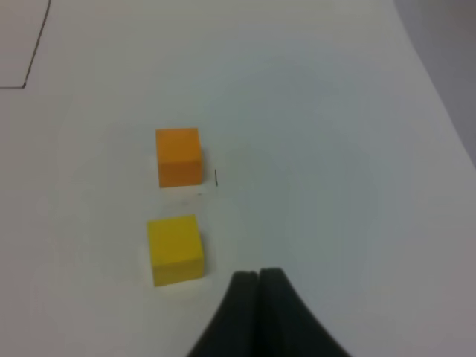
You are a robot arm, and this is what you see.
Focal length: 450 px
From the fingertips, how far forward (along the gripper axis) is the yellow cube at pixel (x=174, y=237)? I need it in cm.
roughly 22.2 cm

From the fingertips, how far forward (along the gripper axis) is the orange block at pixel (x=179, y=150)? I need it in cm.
roughly 30.0 cm

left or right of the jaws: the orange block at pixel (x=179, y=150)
left

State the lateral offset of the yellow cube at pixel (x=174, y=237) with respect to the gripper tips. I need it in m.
left: 0.048 m

